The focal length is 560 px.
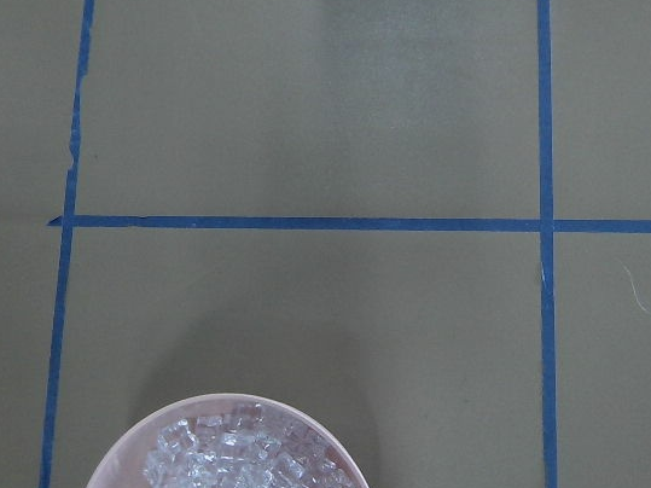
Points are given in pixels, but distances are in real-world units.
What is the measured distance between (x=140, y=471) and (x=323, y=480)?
0.132 metres

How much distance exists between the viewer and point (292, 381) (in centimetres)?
45.5

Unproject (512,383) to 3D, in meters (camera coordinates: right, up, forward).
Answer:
(0.147, -0.109, 0.434)

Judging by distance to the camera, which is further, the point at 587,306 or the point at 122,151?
the point at 122,151

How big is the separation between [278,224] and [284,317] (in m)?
0.078

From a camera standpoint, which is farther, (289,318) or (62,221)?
(62,221)

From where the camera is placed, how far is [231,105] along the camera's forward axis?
0.489 meters

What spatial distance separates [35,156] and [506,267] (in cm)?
42.0

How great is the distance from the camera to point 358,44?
1.578 ft

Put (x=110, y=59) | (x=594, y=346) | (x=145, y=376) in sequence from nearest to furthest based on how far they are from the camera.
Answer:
(x=594, y=346) → (x=145, y=376) → (x=110, y=59)

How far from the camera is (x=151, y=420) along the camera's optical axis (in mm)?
367

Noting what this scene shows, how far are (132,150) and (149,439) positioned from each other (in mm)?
246

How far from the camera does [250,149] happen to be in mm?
482

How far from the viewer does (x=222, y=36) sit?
0.497m

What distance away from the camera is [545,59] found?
46.0cm

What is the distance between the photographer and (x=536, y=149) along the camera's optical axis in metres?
0.452

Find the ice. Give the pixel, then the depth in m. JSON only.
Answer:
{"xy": [244, 478], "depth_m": 0.402}

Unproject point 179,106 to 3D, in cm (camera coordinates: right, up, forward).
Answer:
(-12.8, 12.1, 49.4)
